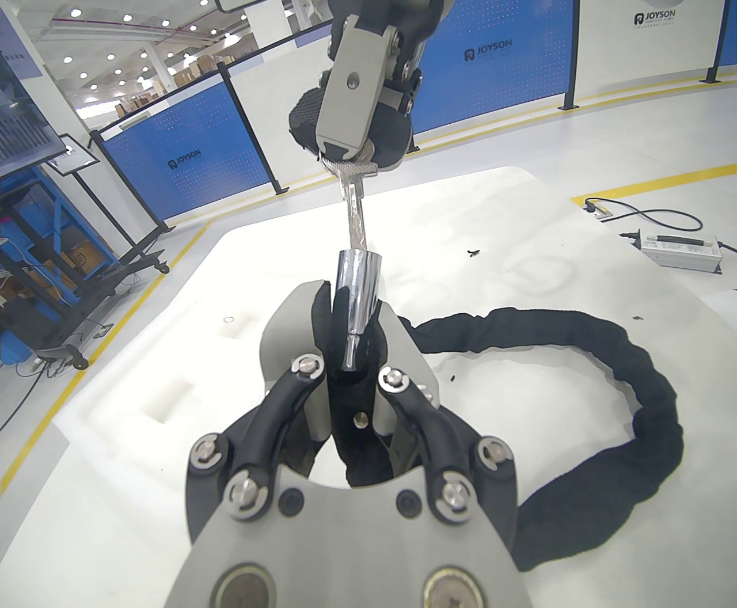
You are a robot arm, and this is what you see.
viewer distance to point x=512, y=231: 0.34 metres.
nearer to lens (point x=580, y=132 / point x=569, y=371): Point x=569, y=371.
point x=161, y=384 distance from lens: 0.24 metres.
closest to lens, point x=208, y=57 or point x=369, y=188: Point x=369, y=188.
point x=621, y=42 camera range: 2.17 metres.
